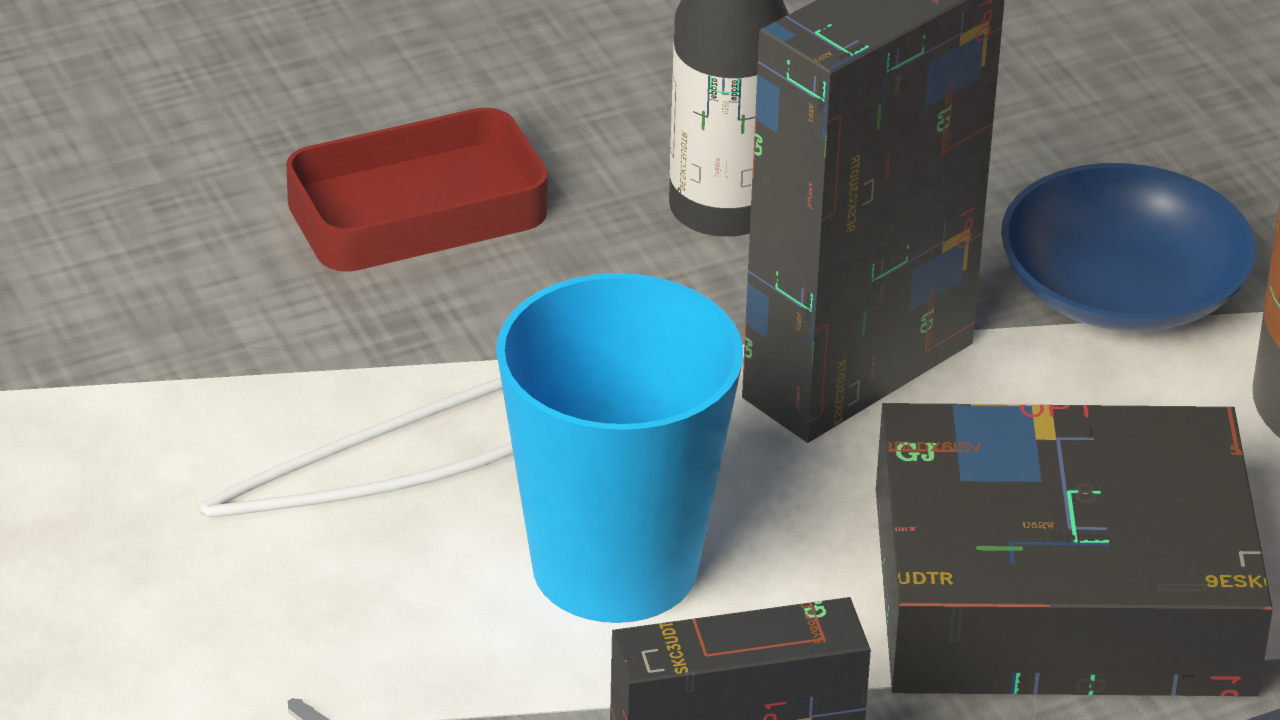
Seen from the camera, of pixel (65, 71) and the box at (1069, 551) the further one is pixel (65, 71).
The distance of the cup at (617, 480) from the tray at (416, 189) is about 0.29m.
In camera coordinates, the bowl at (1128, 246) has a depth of 1.69m.
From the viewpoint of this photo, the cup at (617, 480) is 1.46m away.
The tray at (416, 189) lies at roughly 1.71m from the camera.
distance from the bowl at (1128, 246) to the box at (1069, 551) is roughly 0.24m
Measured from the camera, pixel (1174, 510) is 1.50m away.
